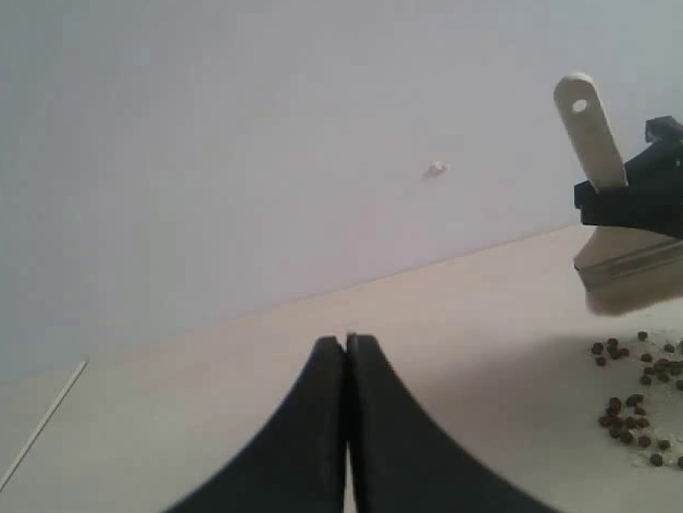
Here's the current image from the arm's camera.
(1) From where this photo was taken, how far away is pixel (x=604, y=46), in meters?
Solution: Roughly 0.590 m.
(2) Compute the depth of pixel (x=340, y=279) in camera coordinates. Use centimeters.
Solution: Roughly 70.5 cm.
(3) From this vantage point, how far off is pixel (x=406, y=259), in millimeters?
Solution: Roughly 699 mm.
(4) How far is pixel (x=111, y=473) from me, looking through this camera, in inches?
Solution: Roughly 19.8 in.
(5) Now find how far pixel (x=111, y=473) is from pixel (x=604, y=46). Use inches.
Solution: Roughly 26.2 in.
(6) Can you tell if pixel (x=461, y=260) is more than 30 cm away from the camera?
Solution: Yep.
